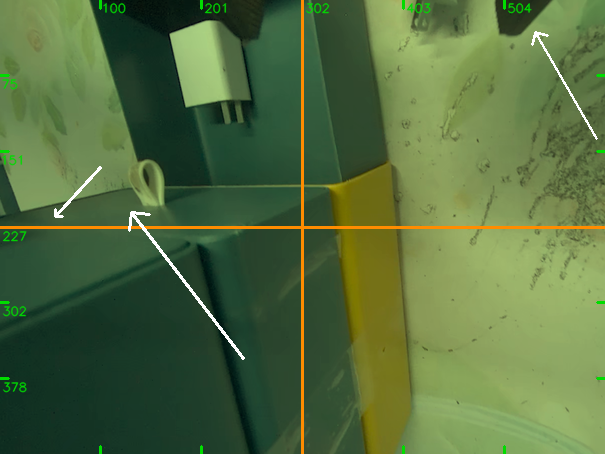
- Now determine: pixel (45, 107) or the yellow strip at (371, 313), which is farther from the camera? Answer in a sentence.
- Comparing how far pixel (45, 107) and the yellow strip at (371, 313) are from the camera, the farther is pixel (45, 107).
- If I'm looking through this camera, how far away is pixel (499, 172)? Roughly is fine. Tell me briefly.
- The image puts pixel (499, 172) at a depth of 0.19 metres.
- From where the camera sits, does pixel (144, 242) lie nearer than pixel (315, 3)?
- Yes
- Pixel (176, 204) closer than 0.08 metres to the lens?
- No
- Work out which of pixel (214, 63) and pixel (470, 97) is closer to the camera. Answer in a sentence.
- When pixel (214, 63) and pixel (470, 97) are compared by distance to the camera, the closer is pixel (470, 97).
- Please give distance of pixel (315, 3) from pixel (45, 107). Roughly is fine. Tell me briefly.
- The distance of pixel (315, 3) from pixel (45, 107) is about 0.45 metres.
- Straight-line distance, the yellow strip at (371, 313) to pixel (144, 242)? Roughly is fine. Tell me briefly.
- The yellow strip at (371, 313) and pixel (144, 242) are 0.13 metres apart.
